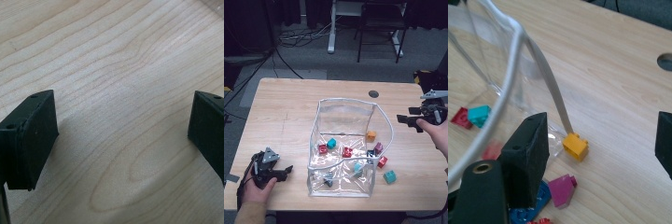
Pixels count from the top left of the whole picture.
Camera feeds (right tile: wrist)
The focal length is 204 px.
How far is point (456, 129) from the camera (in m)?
0.339
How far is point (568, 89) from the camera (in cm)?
36.6
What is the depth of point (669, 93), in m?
0.349
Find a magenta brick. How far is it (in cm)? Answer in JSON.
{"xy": [562, 190], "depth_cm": 24.9}
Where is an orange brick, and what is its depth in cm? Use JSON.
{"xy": [575, 145], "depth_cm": 27.8}
